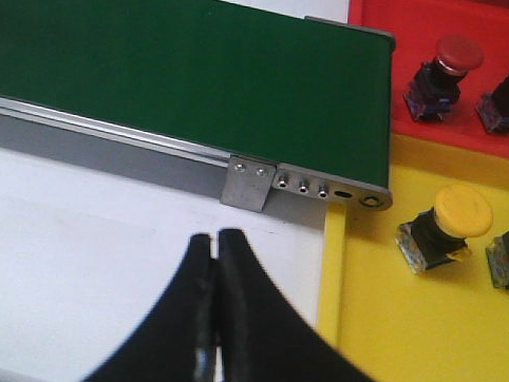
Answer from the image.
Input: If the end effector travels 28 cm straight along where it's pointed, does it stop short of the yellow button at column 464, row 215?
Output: no
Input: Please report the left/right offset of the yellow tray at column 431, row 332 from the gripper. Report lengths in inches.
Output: For the yellow tray at column 431, row 332: 5.8 in right.
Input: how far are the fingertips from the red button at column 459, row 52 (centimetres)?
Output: 37.3 cm in a straight line.
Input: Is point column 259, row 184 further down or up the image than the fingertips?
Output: Point column 259, row 184 is further up in the image.
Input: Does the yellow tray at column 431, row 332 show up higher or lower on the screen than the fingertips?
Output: The yellow tray at column 431, row 332 is lower in the shot.
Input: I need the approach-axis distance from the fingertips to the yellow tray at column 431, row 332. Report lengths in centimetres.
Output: The yellow tray at column 431, row 332 is 19.4 cm ahead.
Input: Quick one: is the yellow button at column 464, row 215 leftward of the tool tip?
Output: no
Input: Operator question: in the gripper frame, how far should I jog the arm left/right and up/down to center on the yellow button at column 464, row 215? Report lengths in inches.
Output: You'd move 6.1 in right and 3.8 in down.
